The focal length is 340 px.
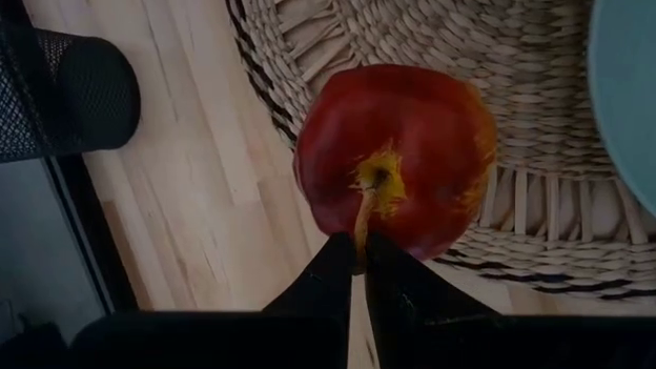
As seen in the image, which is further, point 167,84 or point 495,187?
point 167,84

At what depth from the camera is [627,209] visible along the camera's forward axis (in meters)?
0.16

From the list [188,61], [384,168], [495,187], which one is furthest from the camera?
[188,61]

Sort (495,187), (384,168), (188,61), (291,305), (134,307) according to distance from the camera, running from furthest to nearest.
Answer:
(134,307) → (188,61) → (495,187) → (384,168) → (291,305)

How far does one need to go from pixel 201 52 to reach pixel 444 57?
151 mm

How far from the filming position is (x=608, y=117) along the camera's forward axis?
125 mm

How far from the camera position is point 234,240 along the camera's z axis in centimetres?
24.5

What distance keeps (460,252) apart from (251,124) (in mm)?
148

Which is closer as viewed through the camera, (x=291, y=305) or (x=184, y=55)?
(x=291, y=305)

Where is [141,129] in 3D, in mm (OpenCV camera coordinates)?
(-138, -40, 253)

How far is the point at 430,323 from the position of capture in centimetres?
5.5

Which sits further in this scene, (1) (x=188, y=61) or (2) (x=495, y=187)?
(1) (x=188, y=61)

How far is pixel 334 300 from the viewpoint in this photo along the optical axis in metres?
0.06

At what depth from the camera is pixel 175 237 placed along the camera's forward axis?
265mm

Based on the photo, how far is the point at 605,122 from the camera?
4.88 inches

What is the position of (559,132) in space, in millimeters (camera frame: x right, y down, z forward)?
(111, -25, 160)

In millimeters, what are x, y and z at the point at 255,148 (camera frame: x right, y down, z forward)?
(-47, -23, 223)

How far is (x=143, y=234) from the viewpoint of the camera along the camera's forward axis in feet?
0.91

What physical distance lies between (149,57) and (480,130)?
23.0 centimetres

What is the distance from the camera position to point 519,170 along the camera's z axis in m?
0.17

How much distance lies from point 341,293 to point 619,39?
14.3cm

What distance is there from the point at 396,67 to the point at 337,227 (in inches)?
2.17

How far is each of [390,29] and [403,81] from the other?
0.09 m
